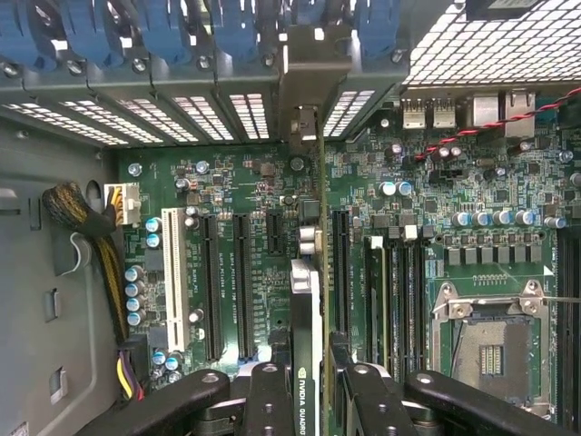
| the processor socket at (495, 336) depth estimate (cm) | 22.6 |
| distance from camera to the motherboard at (246, 182) (cm) | 22.3 |
| distance camera to the point at (432, 209) (cm) | 22.4 |
| the point at (456, 330) range from camera (cm) | 22.6 |
| the point at (143, 229)/the point at (40, 313) farther from lens | point at (143, 229) |
| closest to lens, the point at (339, 77) or the point at (45, 382) | point at (339, 77) |
